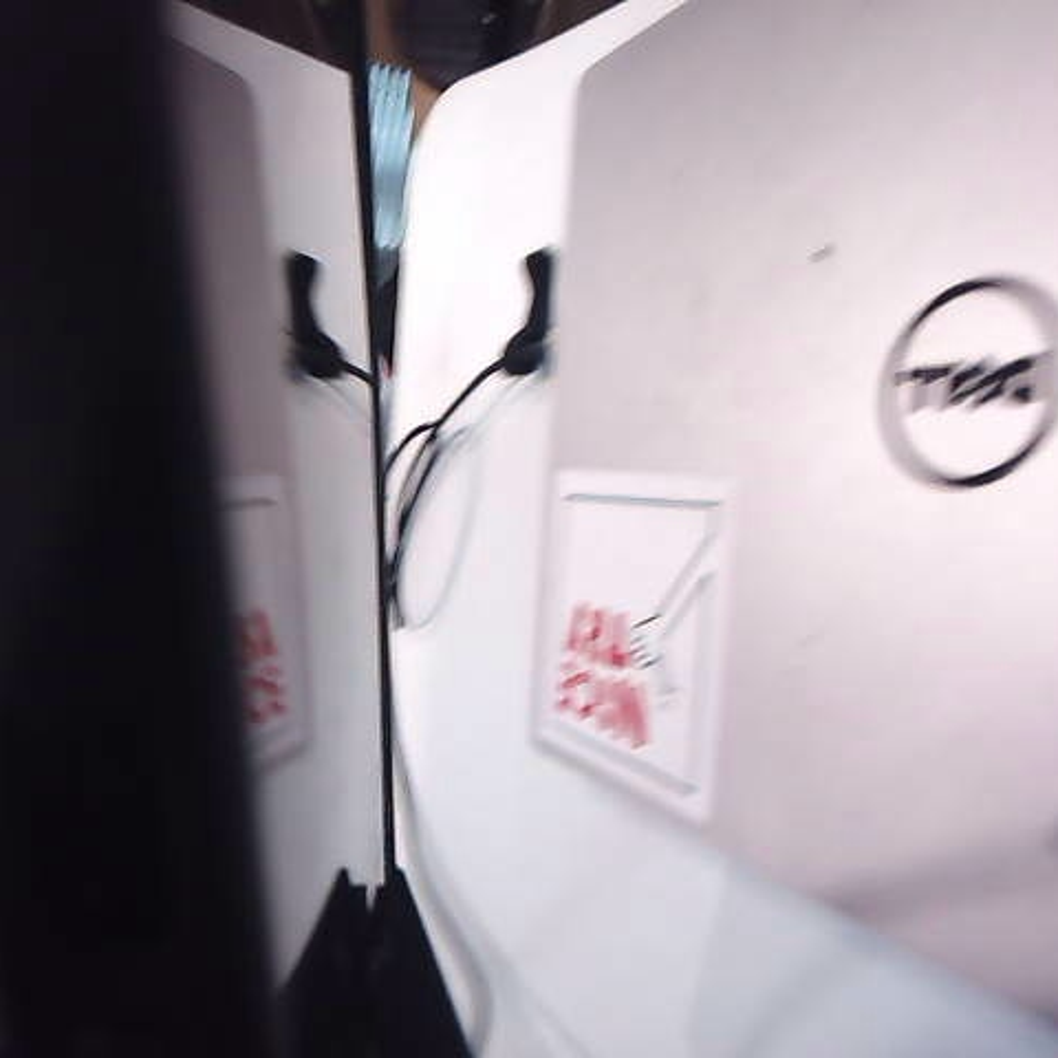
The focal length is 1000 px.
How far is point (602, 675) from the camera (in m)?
0.311
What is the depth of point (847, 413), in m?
0.224
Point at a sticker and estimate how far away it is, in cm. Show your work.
Position in the image: (631, 622)
Opposite edges: (622, 784), (640, 476)
Apparent size = sqrt((640 - 622)^2 + (784 - 476)^2) = 309 px
True size: about 9.2 cm
Distance from the camera = focal length * true size / apparent size = 1000 * 9.2 / 309 = 29.8 cm
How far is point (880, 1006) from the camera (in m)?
0.231
